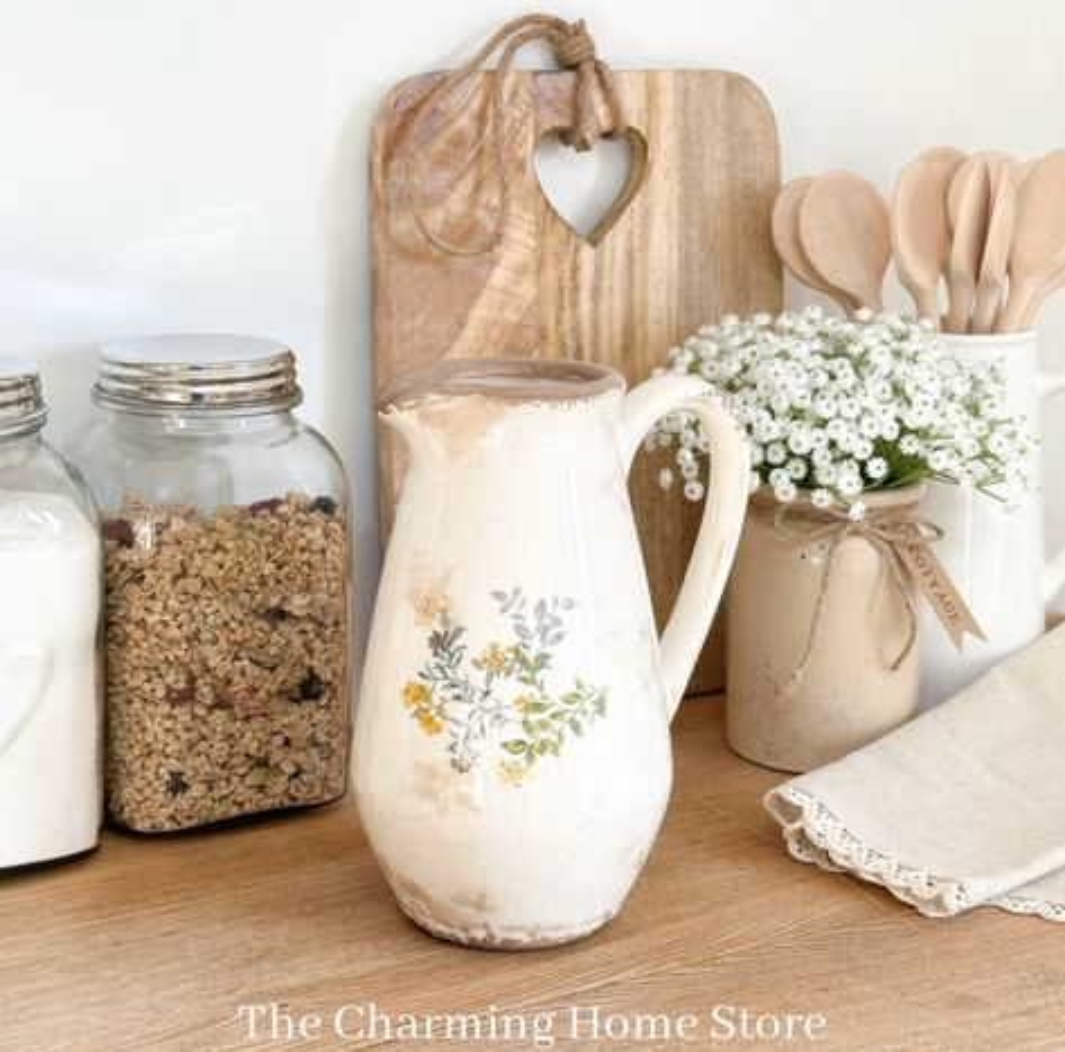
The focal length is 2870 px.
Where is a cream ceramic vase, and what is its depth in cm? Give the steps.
Location: (530, 647)
Endpoints: (489, 944), (566, 363)
Apparent size = √((566 − 489)² + (944 − 363)²) = 586 px
Physical size ≈ 24.4 cm
Depth = focal length × physical size ÷ apparent size = 2870 × 24.4 ÷ 586 = 119.5 cm
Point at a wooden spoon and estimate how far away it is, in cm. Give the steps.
Location: (967, 237)
Endpoints: (958, 332), (976, 156)
Apparent size = √((976 − 958)² + (332 − 156)²) = 177 px
Physical size ≈ 8.8 cm
Depth = focal length × physical size ÷ apparent size = 2870 × 8.8 ÷ 177 = 142.7 cm
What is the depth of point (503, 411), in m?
1.181
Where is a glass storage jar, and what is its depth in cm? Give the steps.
Location: (219, 582)
Endpoints: (201, 339), (233, 816)
Apparent size = √((233 − 201)² + (816 − 339)²) = 478 px
Physical size ≈ 21.6 cm
Depth = focal length × physical size ÷ apparent size = 2870 × 21.6 ÷ 478 = 129.7 cm
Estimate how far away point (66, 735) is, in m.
1.266
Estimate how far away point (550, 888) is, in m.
1.209
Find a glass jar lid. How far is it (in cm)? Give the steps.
Location: (199, 372)
Endpoints: (100, 370), (293, 375)
Apparent size = √((293 − 100)² + (375 − 370)²) = 193 px
Physical size ≈ 8.7 cm
Depth = focal length × physical size ÷ apparent size = 2870 × 8.7 ÷ 193 = 129.4 cm
